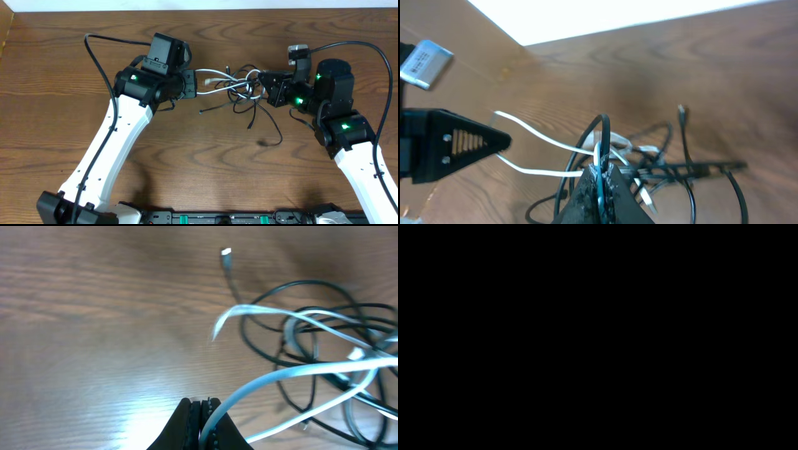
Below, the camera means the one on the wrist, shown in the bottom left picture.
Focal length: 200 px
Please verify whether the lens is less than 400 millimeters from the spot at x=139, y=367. Yes
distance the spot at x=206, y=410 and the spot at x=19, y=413 297 millimeters
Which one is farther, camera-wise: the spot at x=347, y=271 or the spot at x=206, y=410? The spot at x=347, y=271
